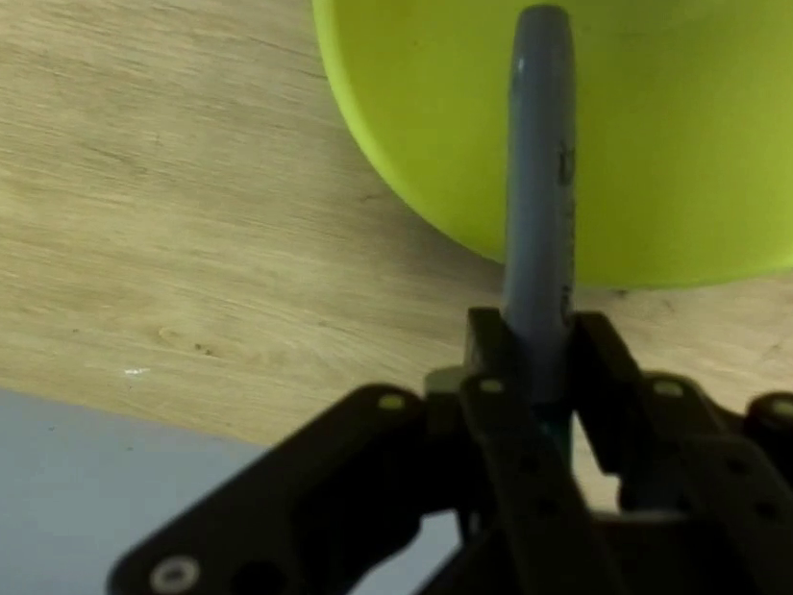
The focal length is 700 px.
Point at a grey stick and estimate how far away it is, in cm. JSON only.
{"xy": [542, 155], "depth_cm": 15.1}
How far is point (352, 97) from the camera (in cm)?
19.2
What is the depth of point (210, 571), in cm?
8.3
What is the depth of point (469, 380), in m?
0.13
